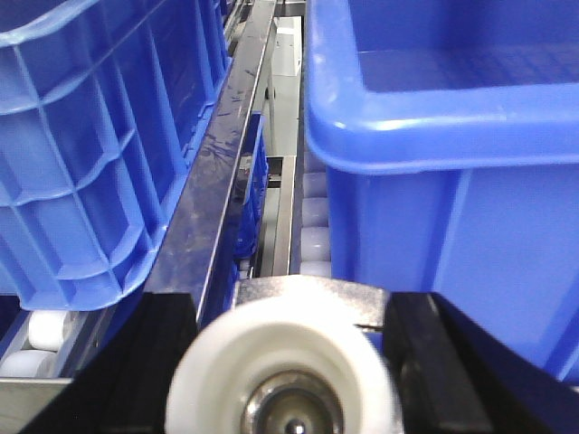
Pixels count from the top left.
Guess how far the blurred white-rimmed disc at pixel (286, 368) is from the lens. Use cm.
Roughly 9.7 cm from the viewpoint.

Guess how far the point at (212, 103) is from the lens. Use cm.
Roughly 46.4 cm from the viewpoint.

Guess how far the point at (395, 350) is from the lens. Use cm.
Roughly 9.8 cm from the viewpoint.

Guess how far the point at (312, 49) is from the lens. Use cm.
Roughly 16.9 cm from the viewpoint.

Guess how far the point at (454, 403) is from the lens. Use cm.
Roughly 7.4 cm from the viewpoint.

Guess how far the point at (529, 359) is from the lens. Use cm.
Roughly 22.9 cm from the viewpoint.

